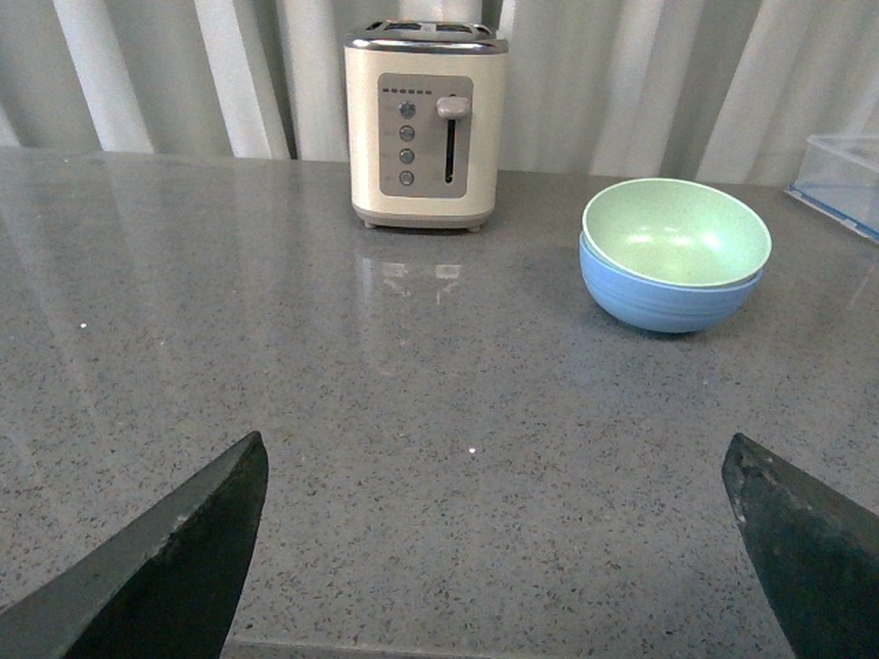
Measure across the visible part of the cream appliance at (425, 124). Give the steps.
True size ≈ 14.1 cm
Endpoints: (349, 121), (498, 127)
Size in pixels = √((498 - 349)² + (127 - 121)²) = 149 px
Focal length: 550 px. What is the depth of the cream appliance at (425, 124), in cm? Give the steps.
Depth = focal length × true size / size in pixels = 550 × 14.1 / 149 = 52.0 cm
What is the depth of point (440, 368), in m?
0.378
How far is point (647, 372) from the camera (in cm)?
38.0
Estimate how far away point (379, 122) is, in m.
0.504
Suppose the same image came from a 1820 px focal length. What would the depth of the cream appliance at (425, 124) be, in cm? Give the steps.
Depth = focal length × true size / size in pixels = 1820 × 14.1 / 149 = 172.2 cm
